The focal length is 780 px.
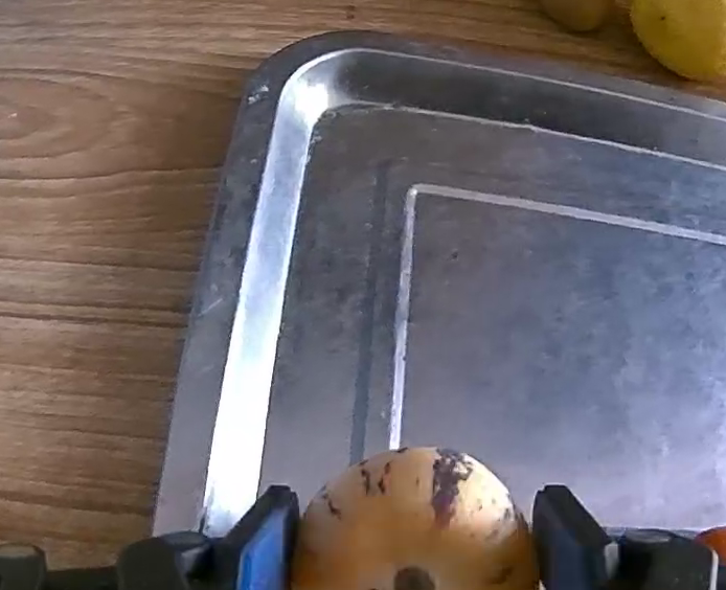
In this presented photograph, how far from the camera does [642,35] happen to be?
272 mm

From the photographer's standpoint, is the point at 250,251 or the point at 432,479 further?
the point at 250,251

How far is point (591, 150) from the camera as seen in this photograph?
0.26m

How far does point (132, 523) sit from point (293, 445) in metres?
0.04

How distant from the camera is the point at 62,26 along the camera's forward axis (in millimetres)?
260

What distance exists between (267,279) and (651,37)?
0.17m

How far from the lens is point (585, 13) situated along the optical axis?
11.03 inches

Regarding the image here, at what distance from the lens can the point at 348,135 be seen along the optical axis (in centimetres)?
24.4

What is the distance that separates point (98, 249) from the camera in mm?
214

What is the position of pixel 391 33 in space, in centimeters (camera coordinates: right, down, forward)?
(0.9, -8.8, 25.1)

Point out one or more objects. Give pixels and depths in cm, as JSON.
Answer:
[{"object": "yellow lemon", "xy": [703, 7], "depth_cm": 24.9}, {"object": "metal tray", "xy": [241, 239], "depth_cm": 20.3}, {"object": "round pale-orange speckled fruit", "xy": [414, 575], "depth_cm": 12.3}]

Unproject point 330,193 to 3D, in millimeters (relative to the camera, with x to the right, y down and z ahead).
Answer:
(-10, -31, 233)

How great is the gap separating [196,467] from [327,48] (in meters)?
0.14

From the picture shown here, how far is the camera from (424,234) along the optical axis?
22.9 cm

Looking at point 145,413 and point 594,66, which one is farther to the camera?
point 594,66

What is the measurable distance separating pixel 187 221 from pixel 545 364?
0.11m

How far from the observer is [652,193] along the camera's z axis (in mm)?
249

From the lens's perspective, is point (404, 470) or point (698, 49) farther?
point (698, 49)
